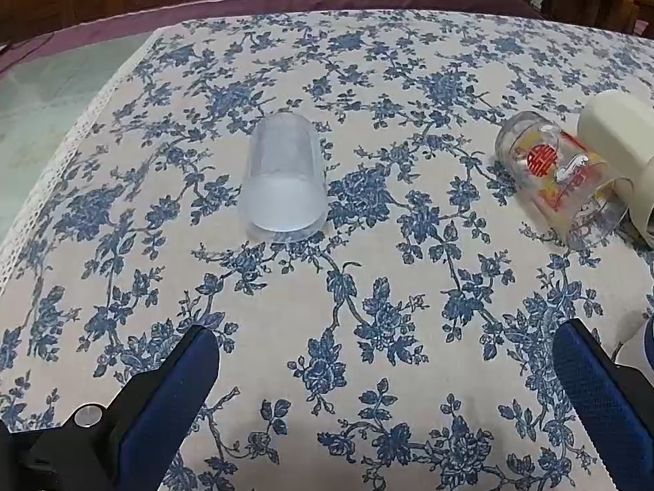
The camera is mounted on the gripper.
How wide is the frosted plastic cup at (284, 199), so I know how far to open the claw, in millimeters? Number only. 52
